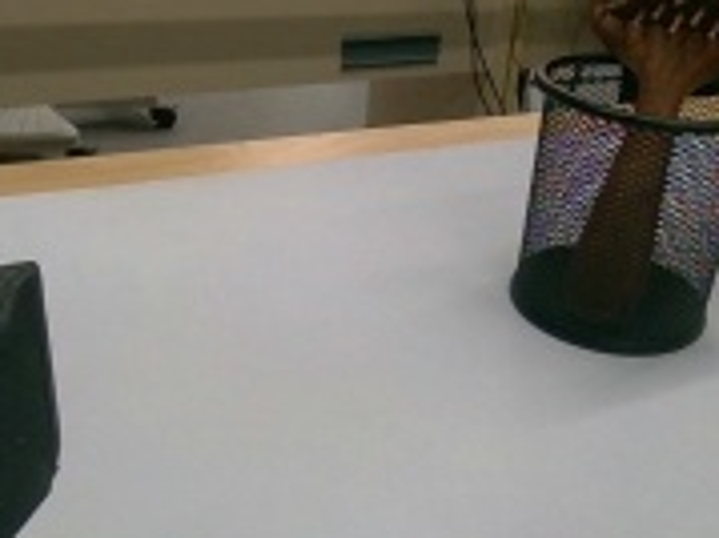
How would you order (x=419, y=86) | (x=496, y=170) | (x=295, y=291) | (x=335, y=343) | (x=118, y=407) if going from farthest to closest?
(x=419, y=86)
(x=496, y=170)
(x=295, y=291)
(x=335, y=343)
(x=118, y=407)

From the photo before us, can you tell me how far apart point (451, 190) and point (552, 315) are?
0.468 ft

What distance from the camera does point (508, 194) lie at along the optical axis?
477 millimetres

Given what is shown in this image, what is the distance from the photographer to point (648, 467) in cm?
28.2

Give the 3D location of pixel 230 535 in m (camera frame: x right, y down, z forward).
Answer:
(-0.036, 0.075, 0.247)

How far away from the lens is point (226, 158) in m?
0.55

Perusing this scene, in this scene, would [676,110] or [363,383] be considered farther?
[676,110]

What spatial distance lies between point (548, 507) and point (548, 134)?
0.470 feet

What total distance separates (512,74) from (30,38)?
942 mm

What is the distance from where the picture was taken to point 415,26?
166.1 cm

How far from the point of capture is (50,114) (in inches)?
76.33

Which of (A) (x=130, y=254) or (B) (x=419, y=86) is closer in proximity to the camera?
(A) (x=130, y=254)

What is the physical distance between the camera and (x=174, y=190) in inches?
17.78

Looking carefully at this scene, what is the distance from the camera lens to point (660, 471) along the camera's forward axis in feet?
0.92

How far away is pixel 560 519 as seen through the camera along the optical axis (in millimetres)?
260

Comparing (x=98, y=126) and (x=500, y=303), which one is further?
(x=98, y=126)

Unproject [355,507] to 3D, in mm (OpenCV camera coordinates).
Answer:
(-1, 70, 259)

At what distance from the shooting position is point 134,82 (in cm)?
149.4

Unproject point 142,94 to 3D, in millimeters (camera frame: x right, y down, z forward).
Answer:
(-377, -304, 1512)

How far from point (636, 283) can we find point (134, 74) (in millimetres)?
1303

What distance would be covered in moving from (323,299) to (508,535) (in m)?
0.14

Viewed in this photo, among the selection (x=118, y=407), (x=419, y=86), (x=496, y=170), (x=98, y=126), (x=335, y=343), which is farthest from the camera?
(x=98, y=126)

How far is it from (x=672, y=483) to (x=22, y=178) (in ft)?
1.28
